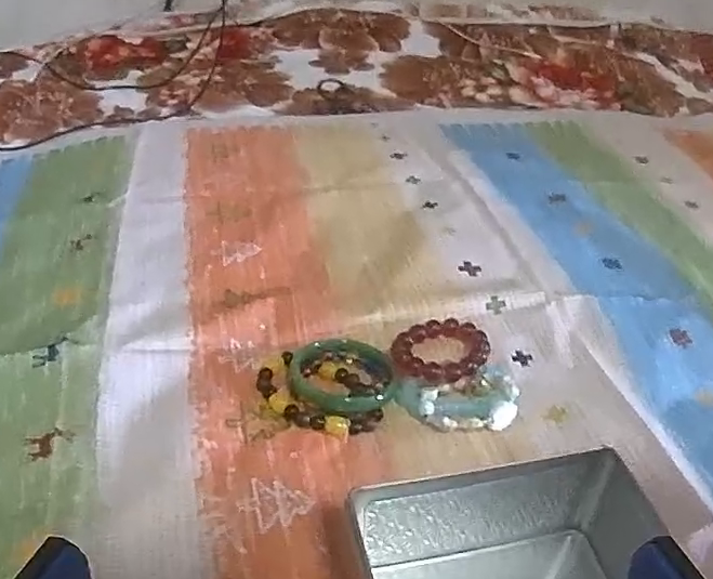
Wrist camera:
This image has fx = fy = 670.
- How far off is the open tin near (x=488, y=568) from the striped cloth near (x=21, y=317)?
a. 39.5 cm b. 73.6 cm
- a
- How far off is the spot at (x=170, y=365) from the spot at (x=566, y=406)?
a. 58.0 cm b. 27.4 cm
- b
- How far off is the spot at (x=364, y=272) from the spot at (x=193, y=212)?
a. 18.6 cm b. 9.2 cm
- a
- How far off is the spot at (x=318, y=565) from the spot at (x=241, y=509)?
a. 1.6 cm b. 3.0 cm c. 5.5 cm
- c
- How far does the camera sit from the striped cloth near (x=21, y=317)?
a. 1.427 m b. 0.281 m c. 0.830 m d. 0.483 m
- d
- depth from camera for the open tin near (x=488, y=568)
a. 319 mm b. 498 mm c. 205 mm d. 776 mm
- a
